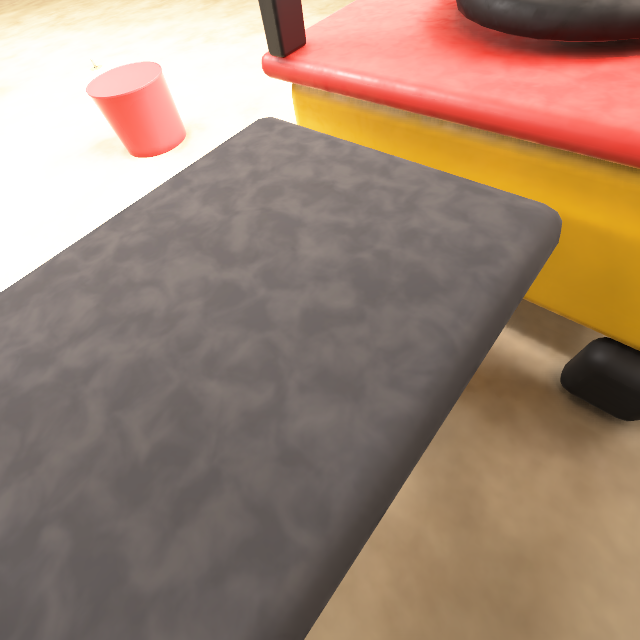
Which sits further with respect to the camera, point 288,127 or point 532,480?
point 532,480

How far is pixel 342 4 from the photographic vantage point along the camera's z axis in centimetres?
269.8

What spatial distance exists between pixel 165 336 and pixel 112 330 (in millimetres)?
74

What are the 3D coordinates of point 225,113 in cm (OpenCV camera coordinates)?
(-53.9, -117.8, 191.4)

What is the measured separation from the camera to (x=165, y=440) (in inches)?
12.97

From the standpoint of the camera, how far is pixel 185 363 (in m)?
0.375

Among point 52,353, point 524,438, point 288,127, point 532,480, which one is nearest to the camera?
point 52,353

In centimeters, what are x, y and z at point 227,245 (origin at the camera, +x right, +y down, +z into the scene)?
(-13.0, -10.5, 47.3)

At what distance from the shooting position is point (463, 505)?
29.23 inches

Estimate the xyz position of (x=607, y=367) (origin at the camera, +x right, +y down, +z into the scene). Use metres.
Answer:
(0.603, 0.100, 0.704)

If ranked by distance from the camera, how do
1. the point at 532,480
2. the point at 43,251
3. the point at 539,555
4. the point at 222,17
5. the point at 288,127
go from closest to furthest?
the point at 288,127, the point at 539,555, the point at 532,480, the point at 43,251, the point at 222,17

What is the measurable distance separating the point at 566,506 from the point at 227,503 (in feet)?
2.560

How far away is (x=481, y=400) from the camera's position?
862mm

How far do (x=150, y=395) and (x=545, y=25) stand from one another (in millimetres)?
809

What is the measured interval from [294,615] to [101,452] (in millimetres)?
230

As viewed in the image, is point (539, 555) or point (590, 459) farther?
point (590, 459)

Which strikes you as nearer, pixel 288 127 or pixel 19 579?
pixel 19 579

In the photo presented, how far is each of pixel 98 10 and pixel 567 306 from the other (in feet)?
17.191

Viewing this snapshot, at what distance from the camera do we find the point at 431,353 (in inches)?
13.57

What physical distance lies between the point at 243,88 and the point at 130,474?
2371 mm

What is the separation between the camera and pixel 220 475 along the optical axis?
0.305 m

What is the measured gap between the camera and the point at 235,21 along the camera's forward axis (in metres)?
2.803

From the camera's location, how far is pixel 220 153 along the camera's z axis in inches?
24.04
